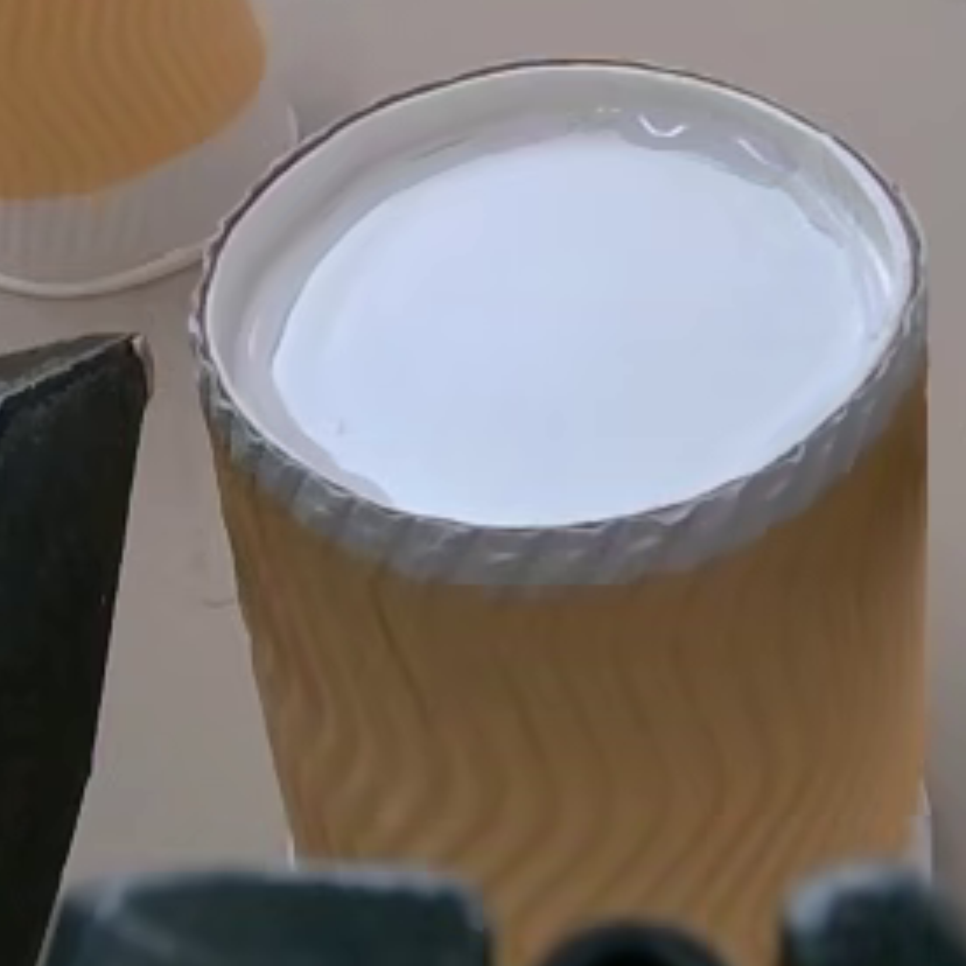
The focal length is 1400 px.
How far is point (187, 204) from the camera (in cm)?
23.5
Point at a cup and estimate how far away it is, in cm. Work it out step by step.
Position in the image: (565, 337)
Edge pixels: (225, 523), (922, 523)
Apparent span = 922 - 225 = 697 px
True span: about 4.8 cm
Distance = focal length * true span / apparent span = 1400 * 4.8 / 697 = 9.6 cm
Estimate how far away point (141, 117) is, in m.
0.224
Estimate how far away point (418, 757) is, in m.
0.095
